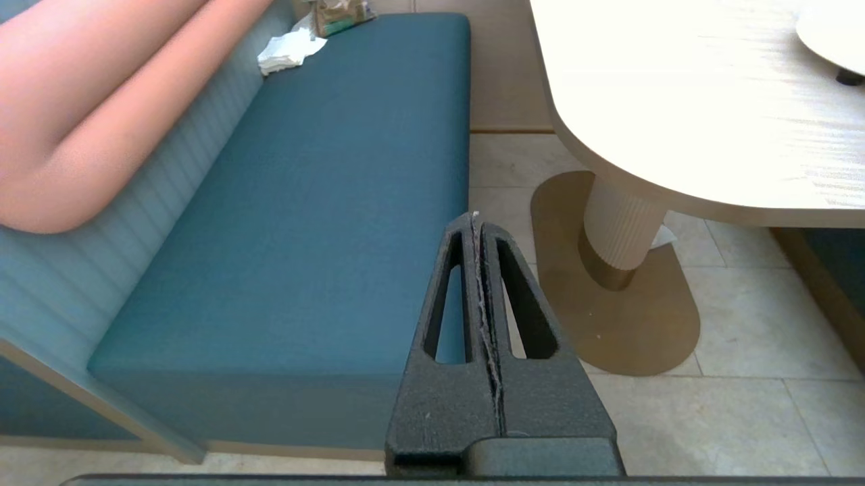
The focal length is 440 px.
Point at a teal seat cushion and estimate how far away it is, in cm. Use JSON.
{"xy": [303, 223], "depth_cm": 70.3}
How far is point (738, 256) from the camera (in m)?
1.244
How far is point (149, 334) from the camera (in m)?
0.566
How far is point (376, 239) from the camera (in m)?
0.682
